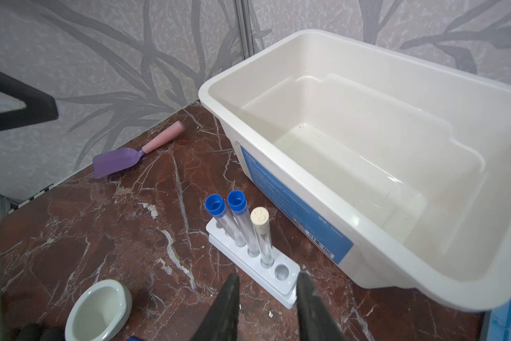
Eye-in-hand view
Query: Which side edge of the image is the white bin located at x=392, y=149 not close to, left or right?
Result: Left.
Query: If you counted objects on each side of the photo's vertical midline, which side's count, left or right, would include the white bin located at x=392, y=149?
Result: Right.
